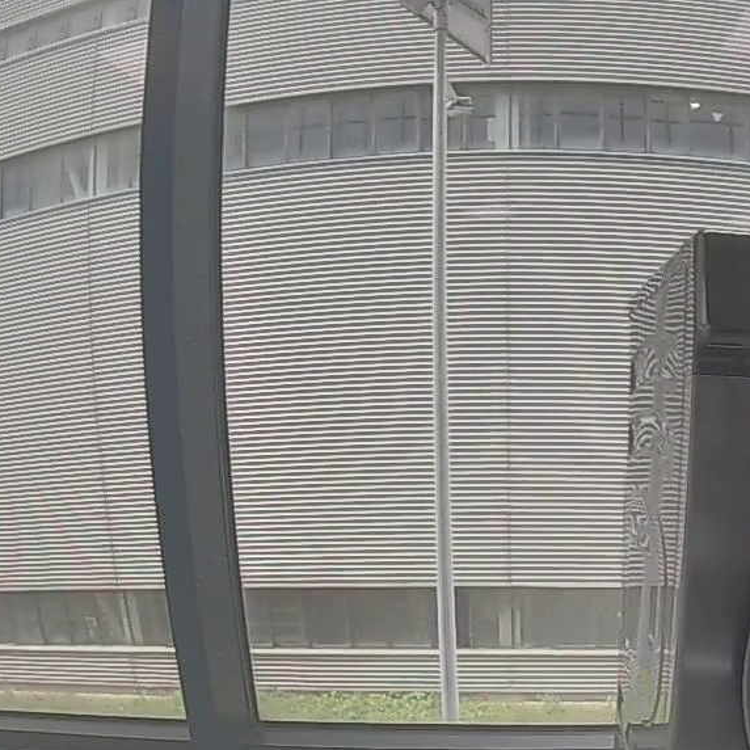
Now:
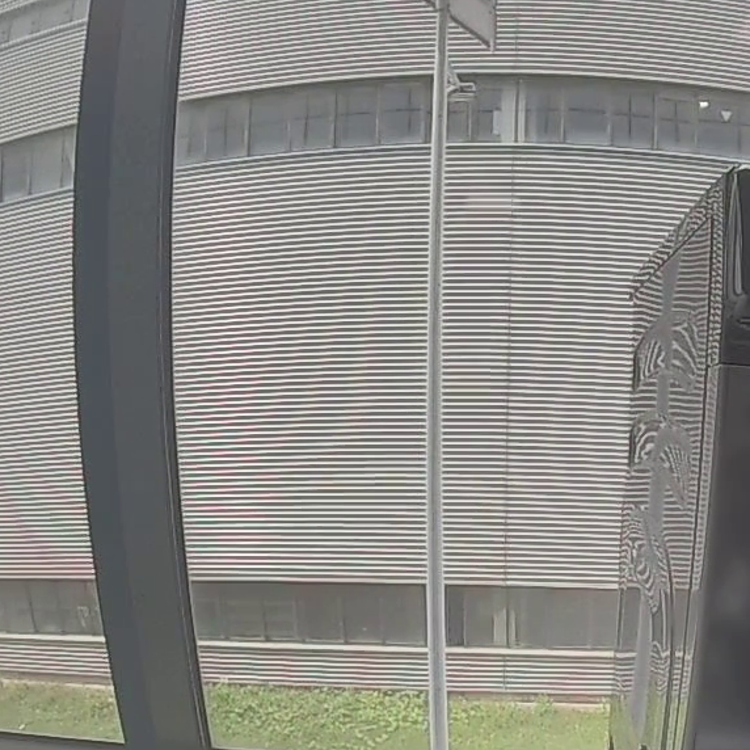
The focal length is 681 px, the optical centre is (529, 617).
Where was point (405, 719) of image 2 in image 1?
[436, 687]
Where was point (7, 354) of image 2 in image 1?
[69, 365]
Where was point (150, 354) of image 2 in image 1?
[207, 356]
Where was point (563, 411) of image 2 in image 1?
[564, 408]
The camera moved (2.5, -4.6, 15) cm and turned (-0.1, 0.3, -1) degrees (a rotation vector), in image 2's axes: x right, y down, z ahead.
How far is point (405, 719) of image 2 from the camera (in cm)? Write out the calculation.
Same point in image 1: (436, 687)
Lens distortion: small
With the camera's turn undone = (436, 687) rotated by (0.1, -0.3, 1) degrees = (431, 684)
Shift in y = 684 - 719 = -35 px
Pixels from centre = 684 - 617 = 67 px
Depth = (focal length × move down - pixels from centre × move ahead) / shift = (681 × (-4.6) - 67 × 15) / (-35) = (-3132.6 - 1005) / (-35) = -4137.6 / (-35) = 118.2 cm
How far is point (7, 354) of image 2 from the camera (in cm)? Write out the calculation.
Same point in image 1: (69, 365)
Lens distortion: too large to triangulate
Estimated depth ≈ 96.1 cm
